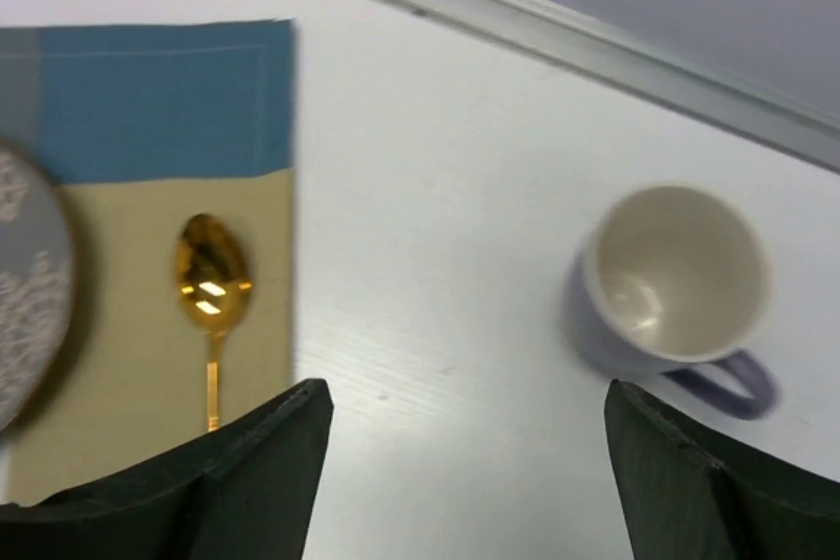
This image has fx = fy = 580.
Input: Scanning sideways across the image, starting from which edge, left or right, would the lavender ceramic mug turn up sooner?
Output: Right.
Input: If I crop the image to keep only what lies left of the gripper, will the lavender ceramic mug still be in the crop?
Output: No.
